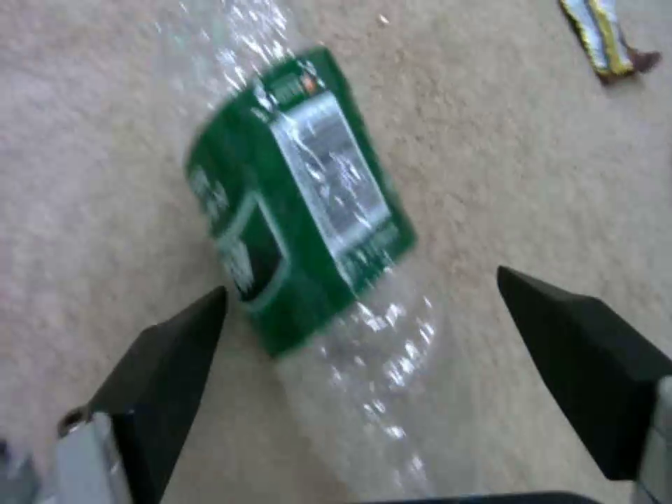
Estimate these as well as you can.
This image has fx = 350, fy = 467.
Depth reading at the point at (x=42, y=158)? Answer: 0.128m.
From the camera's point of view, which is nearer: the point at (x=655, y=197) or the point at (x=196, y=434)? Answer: The point at (x=196, y=434).
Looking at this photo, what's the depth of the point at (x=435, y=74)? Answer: 0.219m.
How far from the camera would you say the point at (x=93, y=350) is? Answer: 0.114m.
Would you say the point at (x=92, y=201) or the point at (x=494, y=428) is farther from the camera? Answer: The point at (x=494, y=428).
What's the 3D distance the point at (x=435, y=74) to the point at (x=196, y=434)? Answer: 0.199m.
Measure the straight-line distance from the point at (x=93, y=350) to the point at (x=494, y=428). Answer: 0.161m.
